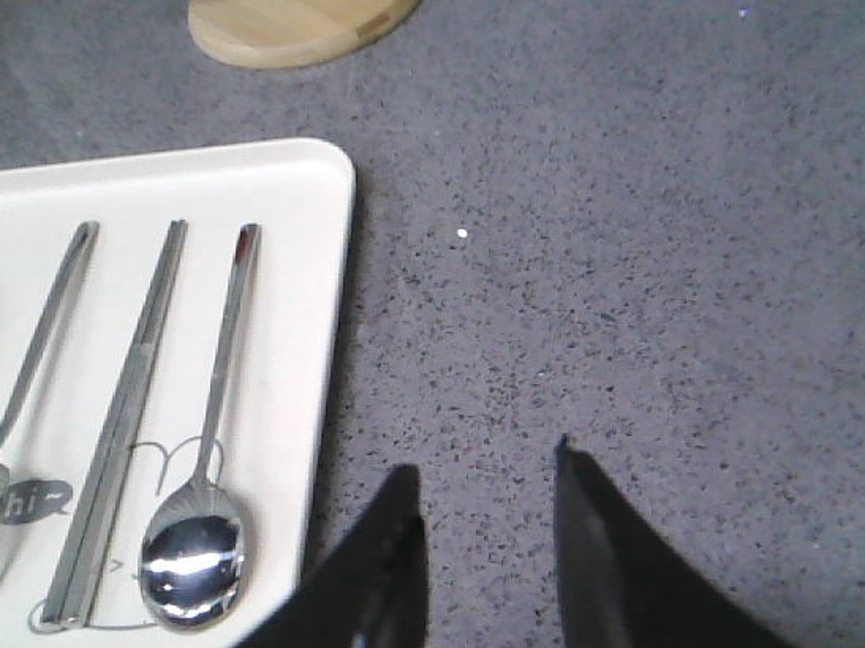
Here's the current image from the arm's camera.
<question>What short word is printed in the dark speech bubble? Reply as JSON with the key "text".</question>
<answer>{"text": "hi~"}</answer>
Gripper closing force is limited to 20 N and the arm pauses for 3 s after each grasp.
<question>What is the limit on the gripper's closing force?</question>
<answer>20 N</answer>
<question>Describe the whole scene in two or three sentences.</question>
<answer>A speckled grey surface fills most of the view, with a white tray of metal utensils, including a spoon and chopsticks, on the left. Part of a rounded light-wood object is visible at the top. Two blurry dark gripper fingers reach in from the bottom edge.</answer>
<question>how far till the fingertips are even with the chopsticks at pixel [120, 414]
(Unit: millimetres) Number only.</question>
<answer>176</answer>
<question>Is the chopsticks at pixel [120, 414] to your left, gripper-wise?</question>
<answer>Yes.</answer>
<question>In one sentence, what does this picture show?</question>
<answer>A white tray holding metal utensils sits on a speckled grey surface, with dark gripper fingers at the bottom of the view.</answer>
